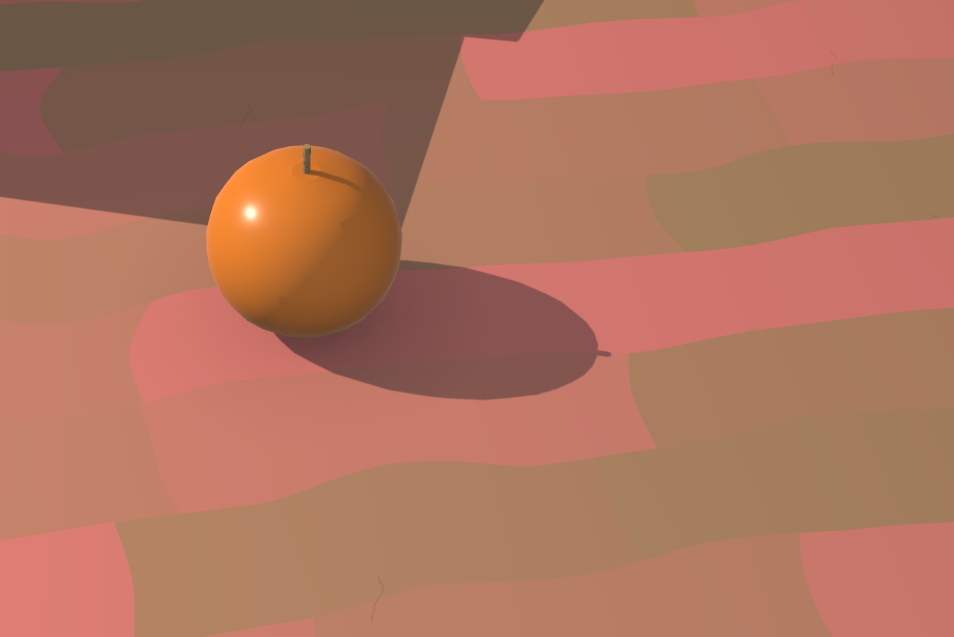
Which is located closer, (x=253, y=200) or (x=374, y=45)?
(x=253, y=200)

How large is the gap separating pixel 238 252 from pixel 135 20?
194 millimetres

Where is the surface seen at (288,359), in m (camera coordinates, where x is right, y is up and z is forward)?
(-0.062, -0.013, 0.697)

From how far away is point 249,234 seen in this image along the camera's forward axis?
0.668 m

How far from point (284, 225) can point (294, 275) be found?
1.6 cm

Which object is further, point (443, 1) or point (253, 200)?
point (443, 1)

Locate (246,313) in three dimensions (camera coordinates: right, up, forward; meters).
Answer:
(-0.074, 0.002, 0.684)

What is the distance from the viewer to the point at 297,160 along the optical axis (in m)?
0.680

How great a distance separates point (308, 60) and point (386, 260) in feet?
0.535

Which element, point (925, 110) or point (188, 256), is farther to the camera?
point (925, 110)

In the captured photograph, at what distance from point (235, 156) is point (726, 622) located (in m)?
0.262

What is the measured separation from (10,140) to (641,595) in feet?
0.970

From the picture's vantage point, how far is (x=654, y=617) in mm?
628

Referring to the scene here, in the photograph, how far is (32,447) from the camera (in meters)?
0.660

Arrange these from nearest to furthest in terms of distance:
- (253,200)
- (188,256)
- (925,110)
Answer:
1. (253,200)
2. (188,256)
3. (925,110)

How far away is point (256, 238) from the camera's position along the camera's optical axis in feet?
2.188

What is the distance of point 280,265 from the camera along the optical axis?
0.666 m

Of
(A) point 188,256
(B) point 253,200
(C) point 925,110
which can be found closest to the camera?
(B) point 253,200

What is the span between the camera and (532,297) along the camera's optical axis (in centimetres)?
72.8

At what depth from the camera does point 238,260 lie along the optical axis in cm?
67.1

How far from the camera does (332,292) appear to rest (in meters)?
0.671

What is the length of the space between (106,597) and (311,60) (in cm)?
27.3

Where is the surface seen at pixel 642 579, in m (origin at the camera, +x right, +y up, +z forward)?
(0.050, -0.079, 0.639)
